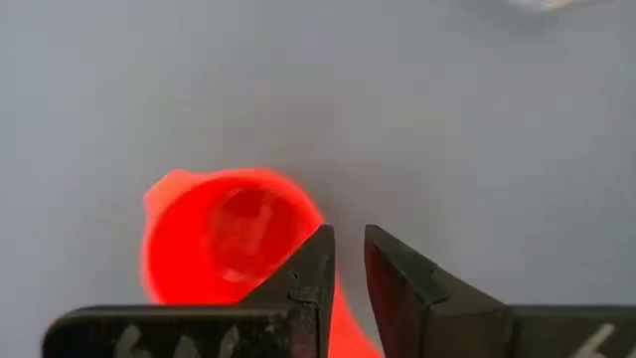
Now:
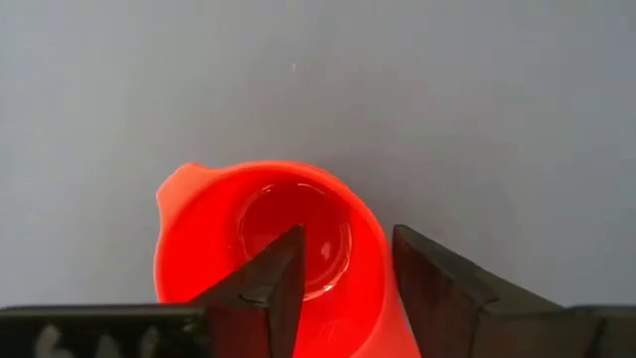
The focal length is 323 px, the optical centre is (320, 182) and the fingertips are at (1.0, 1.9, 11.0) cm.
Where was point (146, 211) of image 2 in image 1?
[129, 213]
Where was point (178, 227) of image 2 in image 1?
[166, 225]
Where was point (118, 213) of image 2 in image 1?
[104, 213]
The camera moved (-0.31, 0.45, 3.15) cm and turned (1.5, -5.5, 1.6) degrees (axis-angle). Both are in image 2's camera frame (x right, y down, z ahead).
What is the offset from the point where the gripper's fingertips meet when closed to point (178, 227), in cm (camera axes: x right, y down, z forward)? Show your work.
In image 1: (166, 225)
Lens distortion: small
Without the rotation = (166, 225) rotated by (-1.5, 5.5, -1.6) degrees = (203, 235)
Parallax in x = 203 - 178 = 25 px
Pixels from centre = 203 - 320 = -117 px
Depth = (focal length * move right - pixels from centre * move ahead) / parallax = (323 * (-0.31) - (-117) * 3.15) / 25 = (-100.13 - (-368.55)) / 25 = 268.42 / 25 = 10.7 cm
Right of the camera = (x - centre x) * depth / focal length = (178 - 320) * 10.7 / 323 = -4.7 cm
Down from the camera = (y - centre y) * depth / focal length = (227 - 182) * 10.7 / 323 = 1.5 cm
From the fingertips = (right, down, depth) - fingertips = (-4.7, 1.5, 10.7) - (1.0, 1.9, 11.0) = (-5.7, -0.4, -0.3) cm
Between the fingers? no
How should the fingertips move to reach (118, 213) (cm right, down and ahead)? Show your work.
In image 1: (104, 213)
Lens distortion: small
Without the rotation = (104, 213) rotated by (-1.5, 5.5, -1.6) degrees = (147, 225)
Parallax in x = 147 - 118 = 29 px
Pixels from centre = 147 - 320 = -173 px
Depth = (focal length * move right - pixels from centre * move ahead) / parallax = (323 * (-0.31) - (-173) * 3.15) / 29 = (-100.13 - (-544.95)) / 29 = 444.82 / 29 = 15.3 cm
Right of the camera = (x - centre x) * depth / focal length = (118 - 320) * 15.3 / 323 = -9.6 cm
Down from the camera = (y - centre y) * depth / focal length = (213 - 182) * 15.3 / 323 = 1.5 cm
From the fingertips = (right, down, depth) - fingertips = (-9.6, 1.5, 15.3) - (1.0, 1.9, 11.0) = (-10.6, -0.4, 4.3) cm
Between the fingers? no
